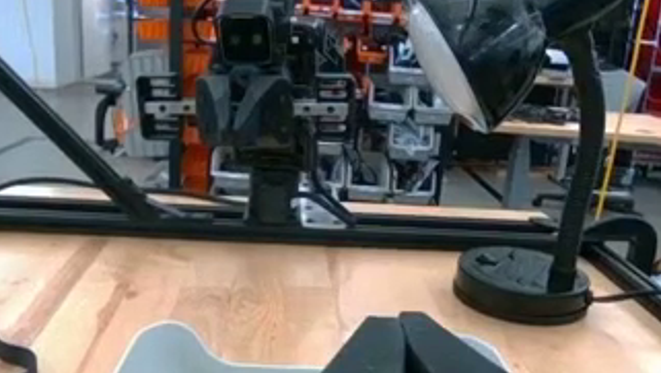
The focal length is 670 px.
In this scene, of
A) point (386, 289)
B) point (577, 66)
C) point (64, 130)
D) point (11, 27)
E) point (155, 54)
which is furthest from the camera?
point (11, 27)

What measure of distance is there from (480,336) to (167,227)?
357 mm

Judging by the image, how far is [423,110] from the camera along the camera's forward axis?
2261 mm

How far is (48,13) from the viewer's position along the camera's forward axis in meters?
4.952

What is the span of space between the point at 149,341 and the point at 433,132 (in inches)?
81.35

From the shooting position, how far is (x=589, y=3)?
1.612 feet

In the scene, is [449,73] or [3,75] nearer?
[449,73]

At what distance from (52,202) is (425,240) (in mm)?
422

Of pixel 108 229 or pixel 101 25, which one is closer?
pixel 108 229

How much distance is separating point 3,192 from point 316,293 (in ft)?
1.439

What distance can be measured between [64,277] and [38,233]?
0.127m

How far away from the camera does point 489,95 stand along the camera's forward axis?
482 millimetres

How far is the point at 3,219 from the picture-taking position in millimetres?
708

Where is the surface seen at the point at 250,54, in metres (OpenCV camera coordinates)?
(-0.072, -0.117, 0.604)

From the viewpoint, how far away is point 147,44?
2.660 meters

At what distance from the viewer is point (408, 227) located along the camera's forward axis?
77.5cm

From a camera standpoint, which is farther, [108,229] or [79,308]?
[108,229]

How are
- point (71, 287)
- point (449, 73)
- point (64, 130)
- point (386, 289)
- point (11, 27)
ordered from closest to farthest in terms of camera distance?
1. point (449, 73)
2. point (71, 287)
3. point (386, 289)
4. point (64, 130)
5. point (11, 27)

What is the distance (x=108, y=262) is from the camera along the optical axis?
643mm

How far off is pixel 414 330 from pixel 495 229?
72.1 cm

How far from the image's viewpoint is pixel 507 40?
0.487m

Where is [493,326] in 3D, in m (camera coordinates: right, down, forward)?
(0.139, 0.120, 0.565)

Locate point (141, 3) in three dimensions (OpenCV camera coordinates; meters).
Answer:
(-0.735, -0.707, 2.621)
